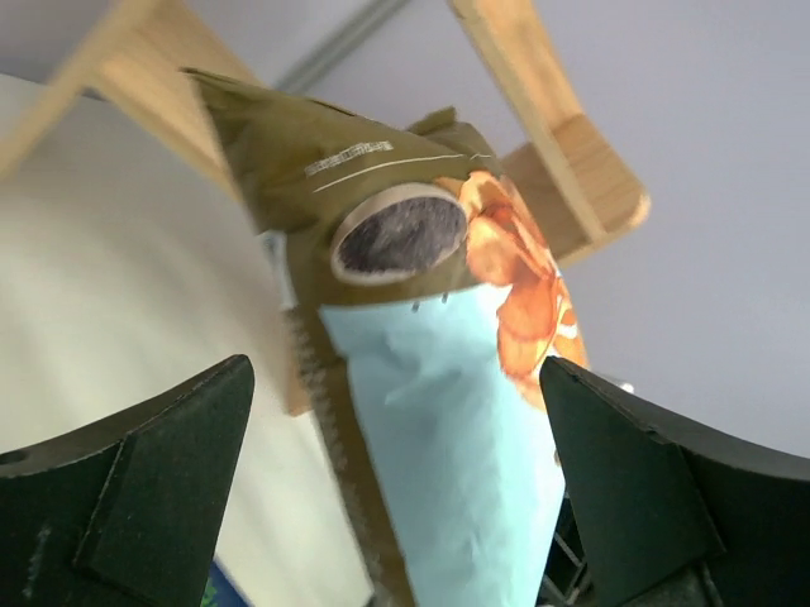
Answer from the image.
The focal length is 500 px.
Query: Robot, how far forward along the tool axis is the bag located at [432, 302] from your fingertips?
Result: 3.0 centimeters
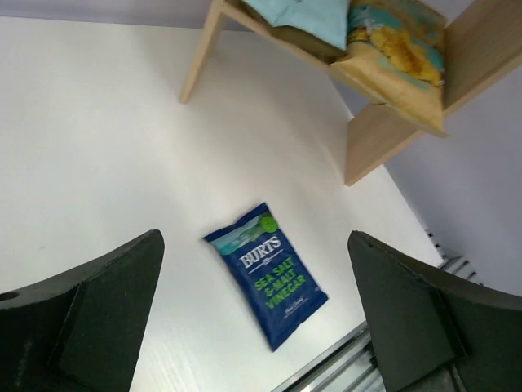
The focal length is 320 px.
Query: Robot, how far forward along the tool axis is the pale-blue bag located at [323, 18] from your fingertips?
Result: 38.1 centimeters
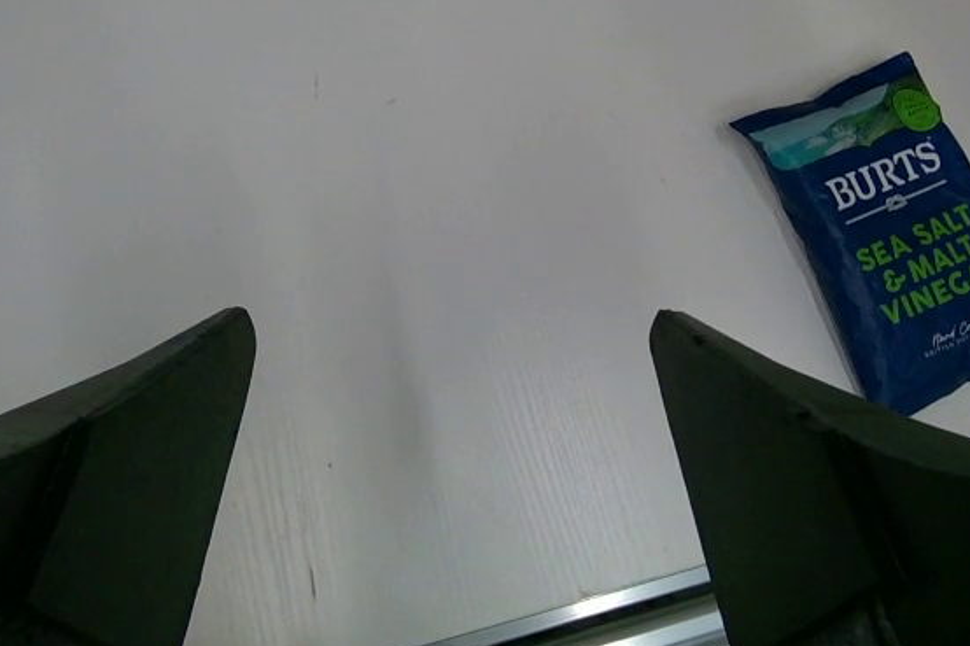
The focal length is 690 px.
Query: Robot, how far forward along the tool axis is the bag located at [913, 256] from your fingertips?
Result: 16.4 centimeters
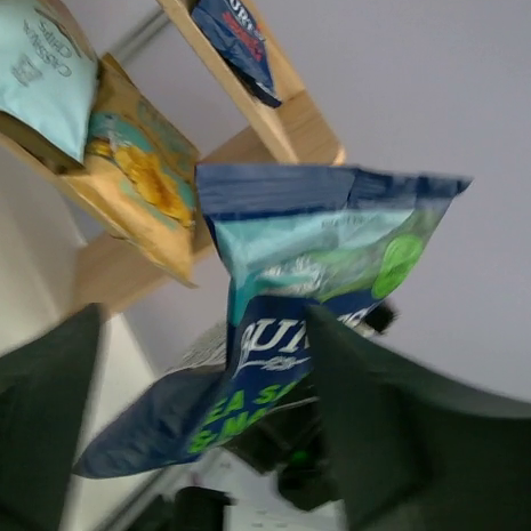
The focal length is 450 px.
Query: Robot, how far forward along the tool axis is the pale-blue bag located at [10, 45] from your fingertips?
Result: 33.7 centimeters
